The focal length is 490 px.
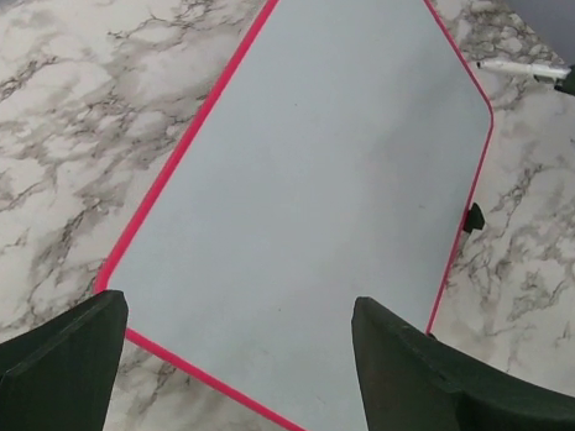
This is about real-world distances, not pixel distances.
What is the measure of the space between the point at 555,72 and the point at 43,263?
41.9cm

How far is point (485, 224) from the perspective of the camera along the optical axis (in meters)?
0.55

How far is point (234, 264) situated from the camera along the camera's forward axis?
30.9 cm

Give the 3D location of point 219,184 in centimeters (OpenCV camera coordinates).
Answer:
(-4.3, -1.9, 30.4)

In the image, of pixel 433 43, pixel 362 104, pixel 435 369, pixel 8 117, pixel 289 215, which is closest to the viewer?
pixel 435 369

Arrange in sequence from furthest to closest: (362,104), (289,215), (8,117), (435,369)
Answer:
(8,117)
(362,104)
(289,215)
(435,369)

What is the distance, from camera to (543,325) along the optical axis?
0.53m

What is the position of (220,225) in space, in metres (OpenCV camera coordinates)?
(-0.042, 0.006, 0.303)

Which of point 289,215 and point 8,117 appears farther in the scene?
point 8,117

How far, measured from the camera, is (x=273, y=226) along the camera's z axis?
0.34m

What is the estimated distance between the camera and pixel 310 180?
365mm

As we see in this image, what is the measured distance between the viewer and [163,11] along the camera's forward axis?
549 mm

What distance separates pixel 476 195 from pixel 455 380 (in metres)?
0.52

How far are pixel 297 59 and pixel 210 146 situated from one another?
110 millimetres

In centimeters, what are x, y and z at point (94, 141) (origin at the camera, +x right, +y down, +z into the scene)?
(-19.2, -7.4, 47.5)

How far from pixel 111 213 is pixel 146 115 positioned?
11.2 cm

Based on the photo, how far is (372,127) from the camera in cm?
42.2

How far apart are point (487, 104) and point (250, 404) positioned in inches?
17.23

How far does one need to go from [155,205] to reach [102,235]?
19.6 centimetres

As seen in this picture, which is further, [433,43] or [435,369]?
[433,43]

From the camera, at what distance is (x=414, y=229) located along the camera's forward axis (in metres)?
0.46

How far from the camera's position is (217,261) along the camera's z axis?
0.983 ft

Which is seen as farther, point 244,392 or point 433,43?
point 433,43
